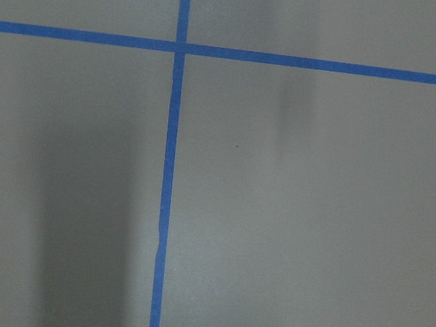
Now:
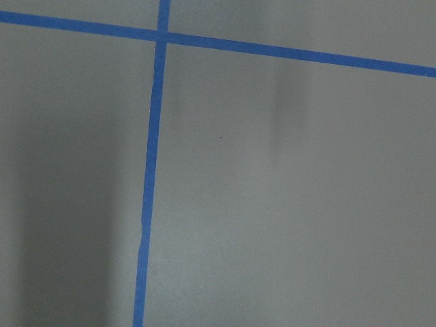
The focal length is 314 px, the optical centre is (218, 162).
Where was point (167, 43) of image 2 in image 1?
[186, 54]
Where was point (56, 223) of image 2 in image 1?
[76, 229]
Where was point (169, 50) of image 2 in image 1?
[187, 61]
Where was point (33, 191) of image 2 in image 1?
[54, 198]
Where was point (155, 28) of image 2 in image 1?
[174, 39]
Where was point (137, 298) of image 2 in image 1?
[153, 303]
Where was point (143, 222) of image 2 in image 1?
[160, 229]
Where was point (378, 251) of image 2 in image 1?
[393, 260]
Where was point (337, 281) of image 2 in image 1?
[352, 289]
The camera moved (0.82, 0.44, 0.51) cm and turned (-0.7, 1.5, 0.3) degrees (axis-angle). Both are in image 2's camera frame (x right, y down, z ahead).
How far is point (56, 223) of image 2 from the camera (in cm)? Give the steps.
Same point in image 1: (76, 229)
Lens distortion: small
With the camera's turn undone = (76, 229) rotated by (0.7, -1.5, -0.3) degrees = (67, 227)
Shift in x = 67 - 56 = 11 px
Pixels from centre = 67 - 218 = -151 px
Depth = (focal length * move right - pixels from centre * move ahead) / shift = (314 * 0.82 - (-151) * 0.51) / 11 = (257.48 - (-77.01)) / 11 = 334.49 / 11 = 30.4 cm
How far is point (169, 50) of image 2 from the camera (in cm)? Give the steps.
Same point in image 1: (187, 61)
Lens distortion: small
With the camera's turn undone = (187, 61) rotated by (0.7, -1.5, -0.3) degrees = (178, 57)
Shift in x = 178 - 169 = 9 px, too small to triangulate
Estimated depth ~ 30.2 cm
